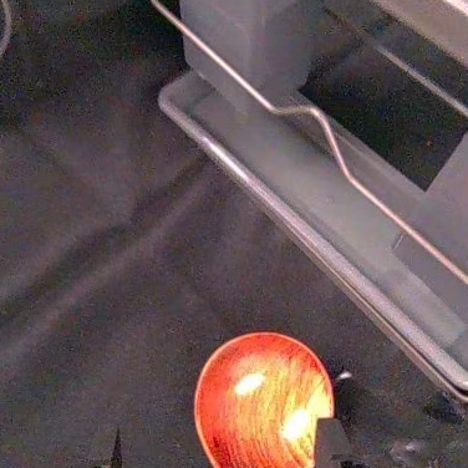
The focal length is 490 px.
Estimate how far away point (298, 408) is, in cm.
21.0
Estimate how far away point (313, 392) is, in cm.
21.0
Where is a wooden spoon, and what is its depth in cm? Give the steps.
Location: (264, 388)
Endpoints: (207, 455), (332, 405)
Size in the image = sqrt((332 - 207)^2 + (455 - 405)^2) = 135 px
Real size: about 5.7 cm
Distance from the camera = focal length * real size / size in the image = 490 * 5.7 / 135 = 20.7 cm
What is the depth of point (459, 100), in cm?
30.7
